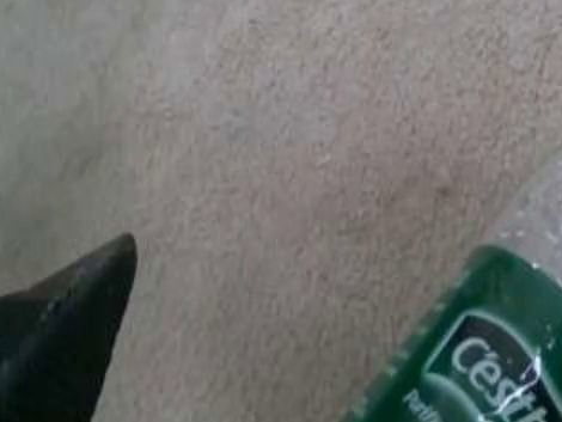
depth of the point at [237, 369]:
217mm
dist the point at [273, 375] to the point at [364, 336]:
35mm
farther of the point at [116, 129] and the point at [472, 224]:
The point at [116, 129]
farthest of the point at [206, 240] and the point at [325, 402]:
The point at [206, 240]
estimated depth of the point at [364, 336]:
203mm
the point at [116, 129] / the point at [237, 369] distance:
120mm
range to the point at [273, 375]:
211mm
